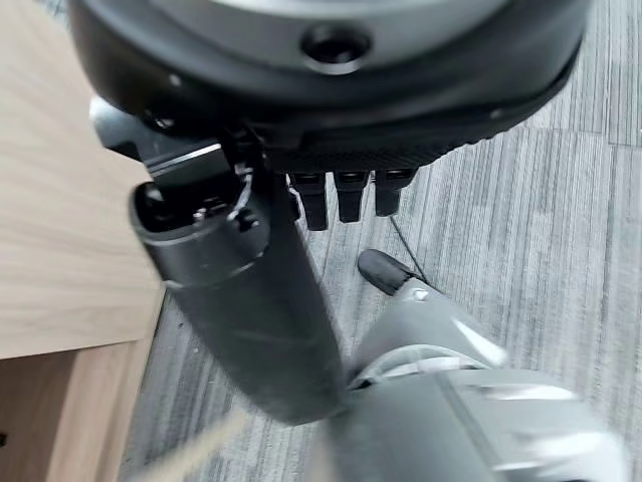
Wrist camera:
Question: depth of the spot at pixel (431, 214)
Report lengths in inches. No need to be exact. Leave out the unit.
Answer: 24

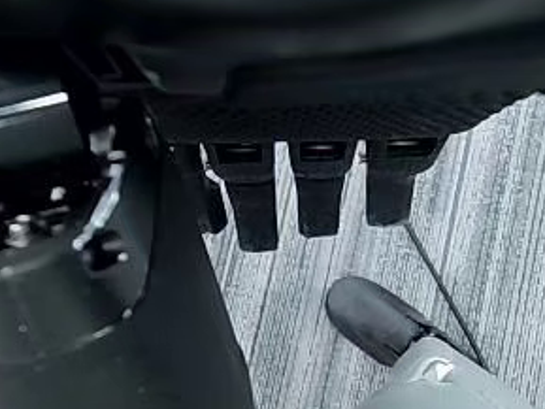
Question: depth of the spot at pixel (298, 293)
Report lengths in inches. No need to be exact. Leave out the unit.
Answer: 24

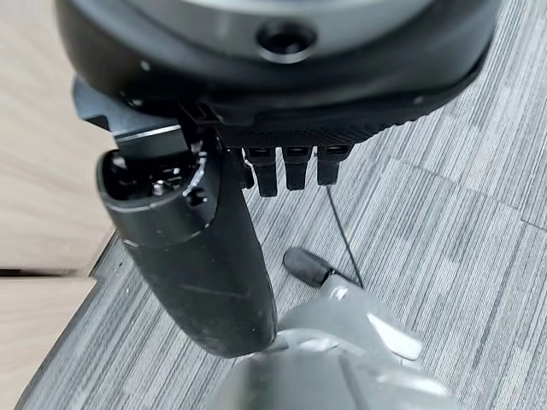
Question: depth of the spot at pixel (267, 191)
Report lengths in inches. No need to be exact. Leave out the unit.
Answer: 6

